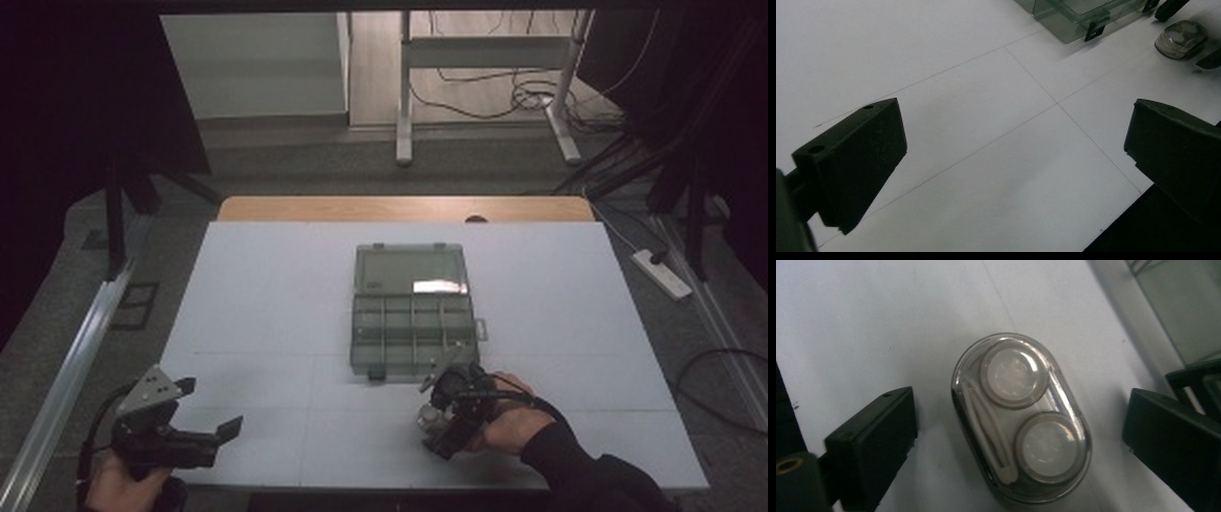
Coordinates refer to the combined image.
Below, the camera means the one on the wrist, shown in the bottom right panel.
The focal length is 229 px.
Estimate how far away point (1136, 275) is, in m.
0.101
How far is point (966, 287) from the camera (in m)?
0.107
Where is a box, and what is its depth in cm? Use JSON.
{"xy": [1032, 409], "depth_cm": 8.3}
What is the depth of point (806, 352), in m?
0.108
